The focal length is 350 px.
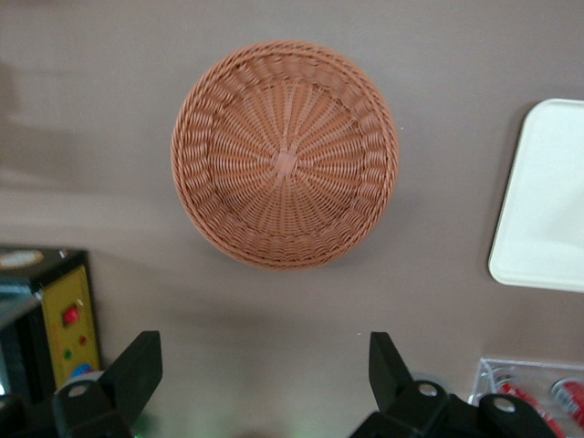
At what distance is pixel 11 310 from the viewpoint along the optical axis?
16.56 inches

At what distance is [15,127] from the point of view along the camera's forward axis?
0.516m

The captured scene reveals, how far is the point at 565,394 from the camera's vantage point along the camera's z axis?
565mm

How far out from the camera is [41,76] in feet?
1.620

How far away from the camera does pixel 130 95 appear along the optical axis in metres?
0.494

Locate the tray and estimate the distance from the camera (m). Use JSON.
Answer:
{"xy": [547, 201], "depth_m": 0.501}

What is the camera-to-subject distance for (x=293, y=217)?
51.7 centimetres

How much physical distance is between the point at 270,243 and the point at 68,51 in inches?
15.07

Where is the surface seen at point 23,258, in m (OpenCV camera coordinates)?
(-0.393, 0.051, 0.510)

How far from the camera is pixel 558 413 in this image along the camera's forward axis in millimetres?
587

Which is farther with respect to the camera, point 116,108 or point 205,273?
point 205,273

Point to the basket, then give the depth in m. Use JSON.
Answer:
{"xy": [284, 154], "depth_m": 0.495}

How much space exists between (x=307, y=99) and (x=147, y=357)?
0.409 m

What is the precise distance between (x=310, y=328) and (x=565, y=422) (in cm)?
45.1

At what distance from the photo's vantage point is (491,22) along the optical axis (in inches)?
17.54

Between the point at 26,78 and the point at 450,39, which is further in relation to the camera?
the point at 26,78

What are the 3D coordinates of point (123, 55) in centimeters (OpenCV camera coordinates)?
(-23.3, -23.0, 48.0)

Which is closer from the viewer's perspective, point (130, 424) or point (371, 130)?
point (130, 424)

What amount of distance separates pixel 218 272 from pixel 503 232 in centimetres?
43.5
